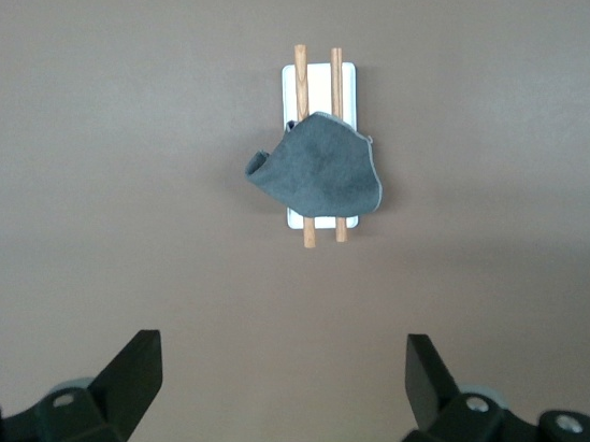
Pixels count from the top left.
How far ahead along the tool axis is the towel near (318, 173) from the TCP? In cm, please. 34.2 centimeters
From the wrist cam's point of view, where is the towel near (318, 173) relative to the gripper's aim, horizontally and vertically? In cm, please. 1.9 centimeters to the right, then 6.4 centimeters up
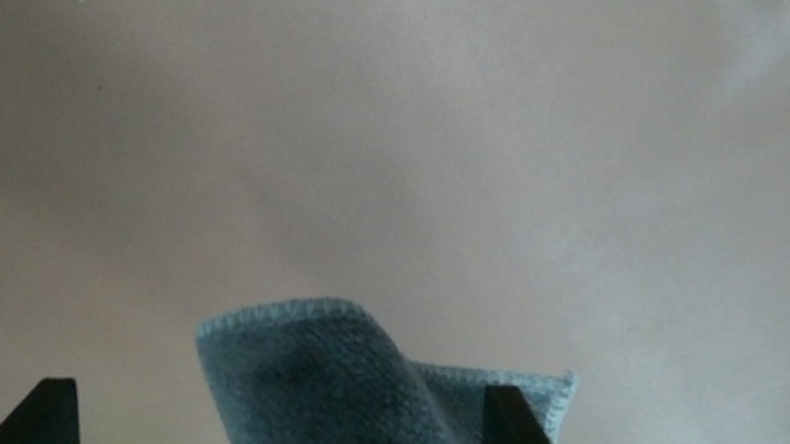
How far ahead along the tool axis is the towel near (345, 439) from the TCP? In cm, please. 1.0 centimeters
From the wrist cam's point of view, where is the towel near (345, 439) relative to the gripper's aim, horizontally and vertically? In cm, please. 1.5 centimeters to the right, then 0.9 centimeters down
